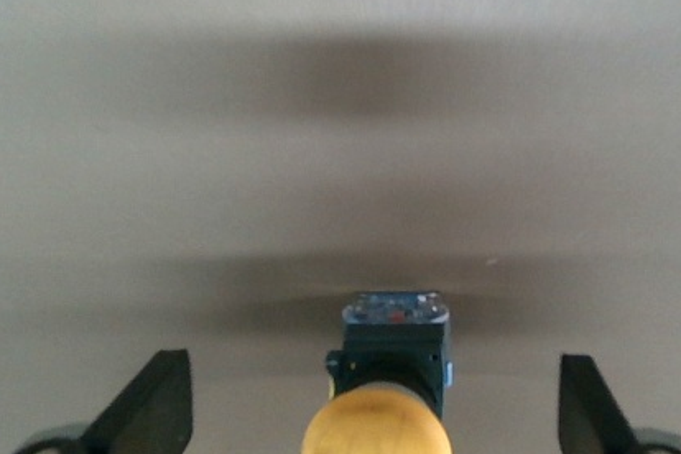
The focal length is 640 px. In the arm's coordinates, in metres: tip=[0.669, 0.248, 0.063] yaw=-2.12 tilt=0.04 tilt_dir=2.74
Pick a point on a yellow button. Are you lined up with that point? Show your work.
Yellow button: pixel (379, 449)
Where the gripper would land: (381, 372)
Gap right in the picture ≈ 0.000 m
Gap up in the picture ≈ -0.013 m
Picture right, in the arm's axes = (cos(yaw), sin(yaw)) = (cos(-2.12), sin(-2.12)) = (-0.522, -0.853)
Picture up, in the arm's axes = (-sin(yaw), cos(yaw)) = (0.853, -0.522)
Move = gap right × picture right + gap up × picture up = 0.000 × (-0.522, -0.853) + (-0.013) × (0.853, -0.522) = (-0.011, 0.007) m
Target = tip + move = (0.669, 0.248) + (-0.011, 0.007) = (0.658, 0.255) m
Distance to move = √((-0.011)² + 0.007²) = 0.013 m
Lined up (within 0.02 m)? 0.013 < 0.02, so yes
